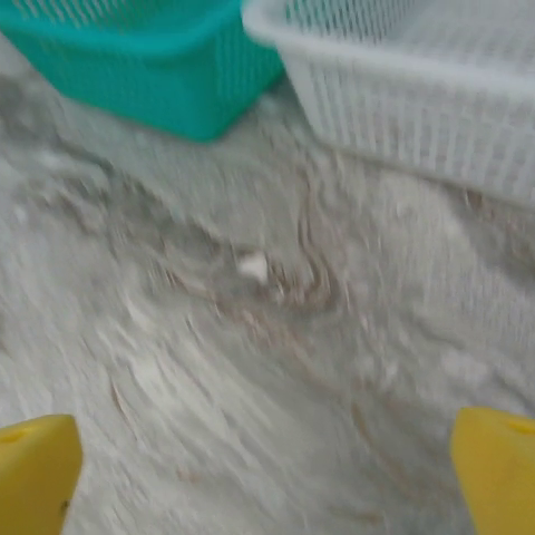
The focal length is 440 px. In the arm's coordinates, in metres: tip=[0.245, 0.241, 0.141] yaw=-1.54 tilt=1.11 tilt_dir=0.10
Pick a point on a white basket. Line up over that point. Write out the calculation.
White basket: pixel (484, 95)
Where the gripper would land: (307, 522)
Error right in the picture ≈ 0.099 m
Error up in the picture ≈ 0.153 m
Picture right, in the arm's axes = (cos(yaw), sin(yaw)) = (cos(-1.54), sin(-1.54)) = (0.031, -1.000)
Picture up, in the arm's axes = (-sin(yaw), cos(yaw)) = (1.000, 0.031)
Move = error right * picture right + error up * picture up = 0.099 * (0.031, -1.000) + 0.153 * (1.000, 0.031) = (0.156, -0.094) m
Goal = tip + move = (0.245, 0.241) + (0.156, -0.094) = (0.401, 0.147) m
Distance to move = sqrt(0.156^2 + (-0.094)^2) = 0.182 m
Lined up already (within 0.02 m)? 0.182 >= 0.02, so no
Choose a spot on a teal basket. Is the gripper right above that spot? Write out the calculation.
Teal basket: pixel (174, 66)
Where the gripper would land: (307, 522)
Error right in the picture ≈ -0.060 m
Error up in the picture ≈ 0.238 m
Picture right, in the arm's axes = (cos(yaw), sin(yaw)) = (cos(-1.54), sin(-1.54)) = (0.031, -1.000)
Picture up, in the arm's axes = (-sin(yaw), cos(yaw)) = (1.000, 0.031)
Move = error right * picture right + error up * picture up = -0.060 * (0.031, -1.000) + 0.238 * (1.000, 0.031) = (0.236, 0.067) m
Goal = tip + move = (0.245, 0.241) + (0.236, 0.067) = (0.481, 0.308) m
Distance to move = sqrt(0.236^2 + 0.067^2) = 0.245 m
Lined up (within 0.02 m)? 0.245 >= 0.02, so no
